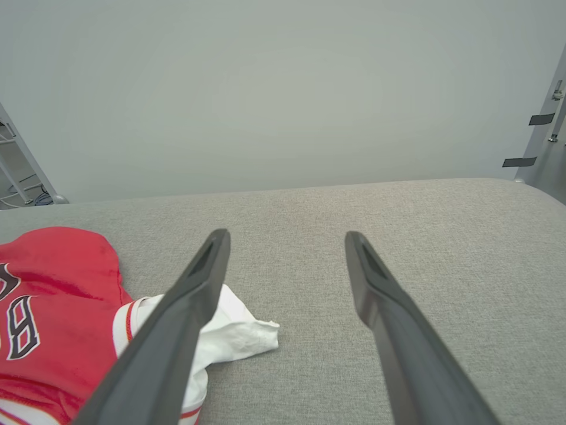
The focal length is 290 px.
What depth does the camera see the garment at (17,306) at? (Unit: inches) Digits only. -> 10.0
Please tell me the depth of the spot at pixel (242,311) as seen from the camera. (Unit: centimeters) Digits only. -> 24.8
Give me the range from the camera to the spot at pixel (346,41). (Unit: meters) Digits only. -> 0.519
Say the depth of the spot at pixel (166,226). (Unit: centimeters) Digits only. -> 40.3
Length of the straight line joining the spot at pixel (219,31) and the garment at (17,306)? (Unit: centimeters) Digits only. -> 51.6
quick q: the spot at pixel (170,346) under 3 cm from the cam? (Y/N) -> N
